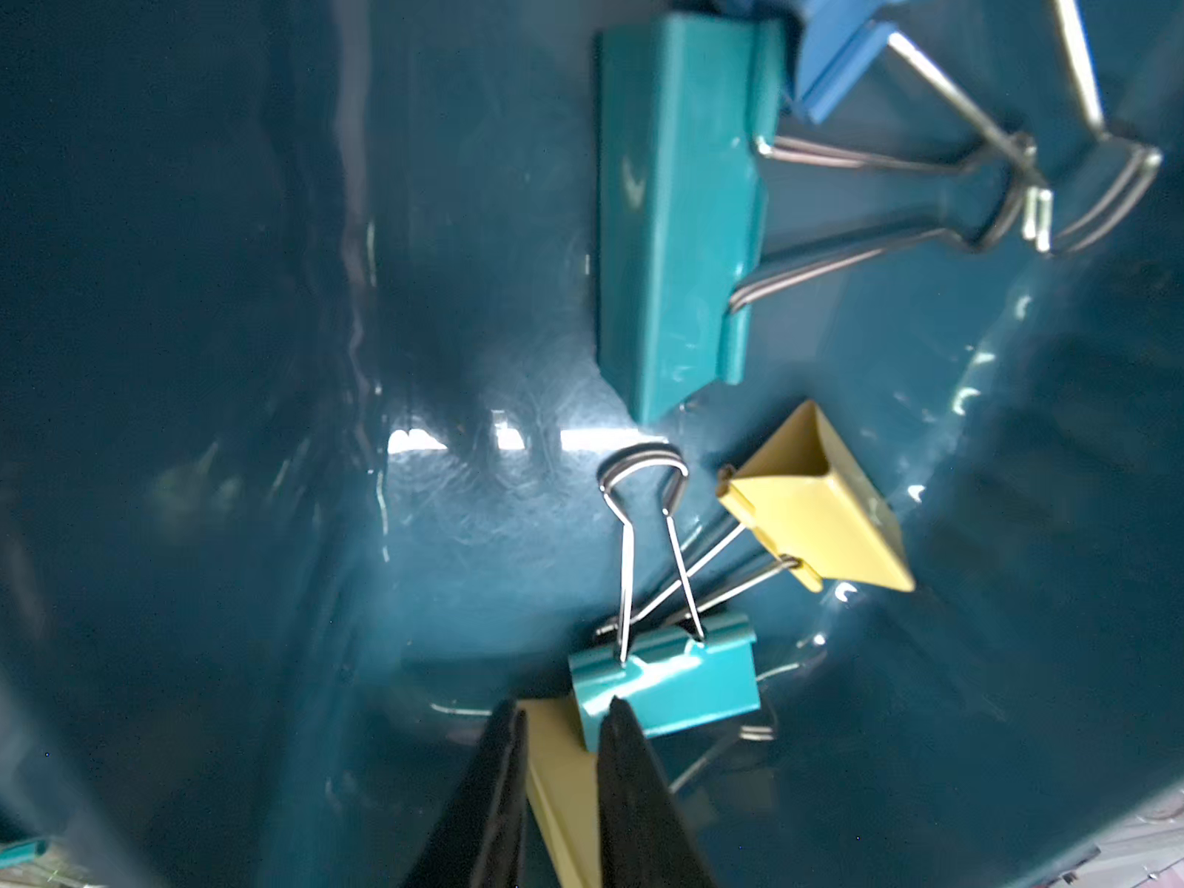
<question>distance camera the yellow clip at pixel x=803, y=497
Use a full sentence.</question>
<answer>The camera is separated from the yellow clip at pixel x=803, y=497 by 10.6 cm.</answer>
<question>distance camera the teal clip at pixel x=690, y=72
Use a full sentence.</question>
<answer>The camera is separated from the teal clip at pixel x=690, y=72 by 6.4 cm.</answer>
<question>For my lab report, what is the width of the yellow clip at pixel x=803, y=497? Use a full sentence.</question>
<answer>The physical width of the yellow clip at pixel x=803, y=497 comes out to 2.5 cm.</answer>
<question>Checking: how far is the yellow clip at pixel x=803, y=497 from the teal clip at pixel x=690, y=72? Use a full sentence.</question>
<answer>Measured point to point, the yellow clip at pixel x=803, y=497 and the teal clip at pixel x=690, y=72 are 7.8 cm apart.</answer>
